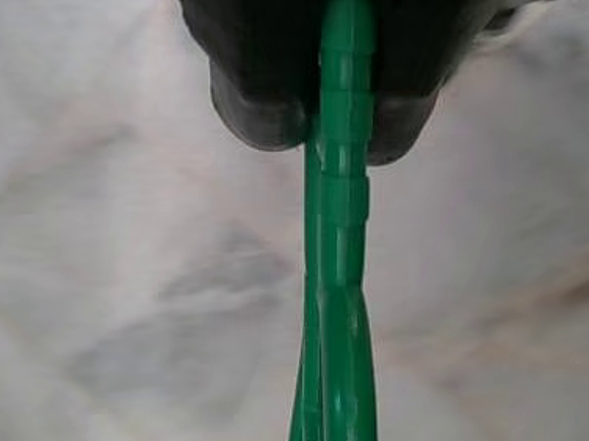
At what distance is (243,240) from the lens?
0.627m

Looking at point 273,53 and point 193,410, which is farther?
point 193,410

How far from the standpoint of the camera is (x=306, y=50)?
68 millimetres

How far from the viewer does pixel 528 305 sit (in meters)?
0.604

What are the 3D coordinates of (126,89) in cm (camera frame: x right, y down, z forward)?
(-16.9, -13.2, 62.7)

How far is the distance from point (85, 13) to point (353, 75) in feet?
2.072

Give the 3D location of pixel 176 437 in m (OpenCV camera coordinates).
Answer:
(-0.122, 0.224, 0.652)

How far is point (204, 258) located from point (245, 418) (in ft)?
0.552

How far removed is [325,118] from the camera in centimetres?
6.7

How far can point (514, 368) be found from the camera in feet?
2.003

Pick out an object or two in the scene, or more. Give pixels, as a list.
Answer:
- thin green hanger (342,283)

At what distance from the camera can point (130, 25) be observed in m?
0.621

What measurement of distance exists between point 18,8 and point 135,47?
0.132 meters

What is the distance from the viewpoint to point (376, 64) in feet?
0.220

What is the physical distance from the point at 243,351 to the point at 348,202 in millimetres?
585

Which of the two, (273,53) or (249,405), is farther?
(249,405)

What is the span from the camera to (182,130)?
625 millimetres
